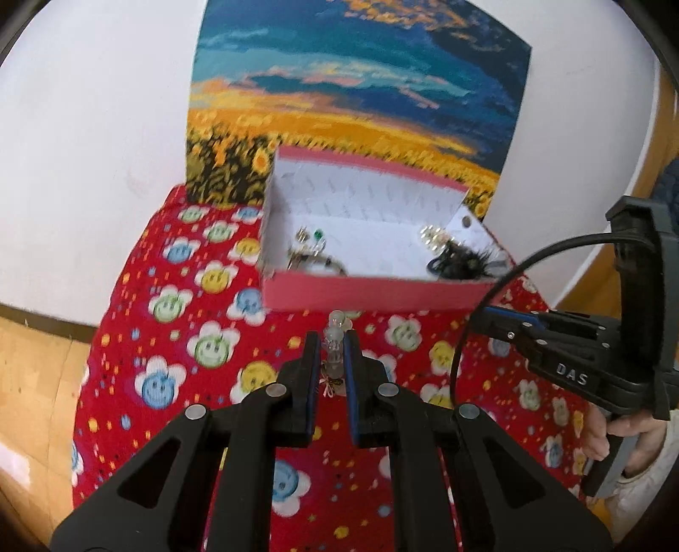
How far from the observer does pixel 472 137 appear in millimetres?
331

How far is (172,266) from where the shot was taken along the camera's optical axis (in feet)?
0.76

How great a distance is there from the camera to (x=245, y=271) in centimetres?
24.8

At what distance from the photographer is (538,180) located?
1.431ft

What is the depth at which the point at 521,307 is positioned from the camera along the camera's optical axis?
297 millimetres

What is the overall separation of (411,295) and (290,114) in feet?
0.84

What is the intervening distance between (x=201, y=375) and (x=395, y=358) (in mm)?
156

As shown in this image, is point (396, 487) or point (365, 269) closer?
point (396, 487)

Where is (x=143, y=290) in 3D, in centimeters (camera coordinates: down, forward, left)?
(1.8, 20.0, 17.7)

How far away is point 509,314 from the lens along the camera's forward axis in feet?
0.52

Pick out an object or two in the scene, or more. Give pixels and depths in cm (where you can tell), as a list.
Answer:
- pink box [374, 292]: 21.9 cm
- red smiley tablecloth [178, 340]: 17.7 cm
- clear bead bracelet [334, 344]

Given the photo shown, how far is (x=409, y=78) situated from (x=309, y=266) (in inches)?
11.15

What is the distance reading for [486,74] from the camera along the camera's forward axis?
26.4 cm

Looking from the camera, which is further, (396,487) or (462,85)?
(462,85)

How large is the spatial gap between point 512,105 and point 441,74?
155 millimetres

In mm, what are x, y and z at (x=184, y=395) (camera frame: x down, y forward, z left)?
(87, 148, 103)

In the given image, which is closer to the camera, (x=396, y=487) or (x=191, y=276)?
(x=396, y=487)

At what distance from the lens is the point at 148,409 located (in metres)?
0.13
